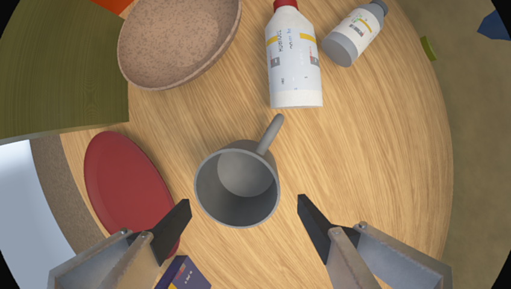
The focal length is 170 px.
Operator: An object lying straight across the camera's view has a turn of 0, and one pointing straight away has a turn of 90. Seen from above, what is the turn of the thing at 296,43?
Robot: 86°
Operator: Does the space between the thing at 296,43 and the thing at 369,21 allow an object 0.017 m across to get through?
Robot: no
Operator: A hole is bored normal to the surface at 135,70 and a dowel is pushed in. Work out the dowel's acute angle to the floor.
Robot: 26°
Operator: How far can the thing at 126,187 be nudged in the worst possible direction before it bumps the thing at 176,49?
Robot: 0.085 m
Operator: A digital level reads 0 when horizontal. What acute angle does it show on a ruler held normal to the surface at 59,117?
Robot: 0°
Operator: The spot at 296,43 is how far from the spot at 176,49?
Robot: 0.169 m
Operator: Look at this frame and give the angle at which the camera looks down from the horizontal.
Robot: 80°
